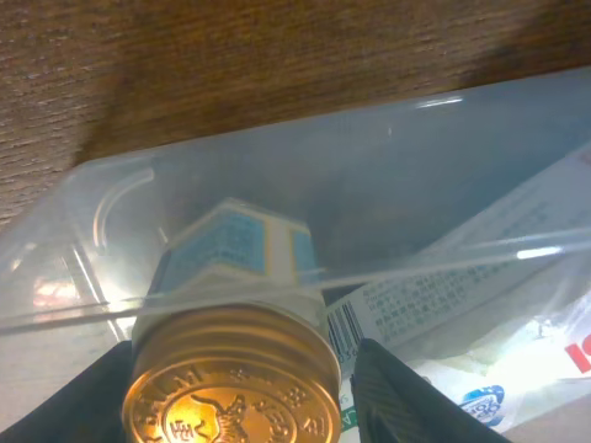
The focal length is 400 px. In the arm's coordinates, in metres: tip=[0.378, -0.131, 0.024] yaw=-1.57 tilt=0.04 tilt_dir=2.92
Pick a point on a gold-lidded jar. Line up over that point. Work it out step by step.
Gold-lidded jar: at (238, 373)
Going straight down, the gripper lands at: (249, 281)
Offset right in the image ≈ -0.001 m
Offset up in the image ≈ 0.022 m (as if seen from straight overhead; perspective puts the point's pixel below the landing spot)
Image right, in the arm's axes = (cos(yaw), sin(yaw)) = (cos(-1.57), sin(-1.57)) = (0.001, -1.000)
Image up, in the arm's axes = (-sin(yaw), cos(yaw)) = (1.000, 0.001)
Move = offset right * image right + offset up * image up = -0.001 * (0.001, -1.000) + 0.022 * (1.000, 0.001) = (0.022, 0.001) m
Target = tip + move = (0.378, -0.131) + (0.022, 0.001) = (0.400, -0.130) m
Length of the move = sqrt(0.022^2 + 0.001^2) = 0.022 m
Lined up before the move (within 0.02 m)? 0.022 >= 0.02, so no
